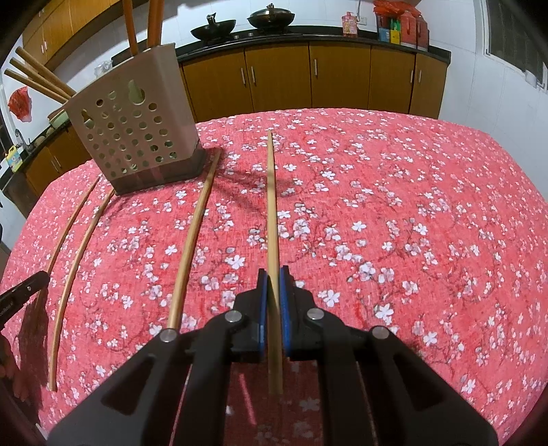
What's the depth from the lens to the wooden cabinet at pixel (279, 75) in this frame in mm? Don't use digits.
one thousand forty-two millimetres

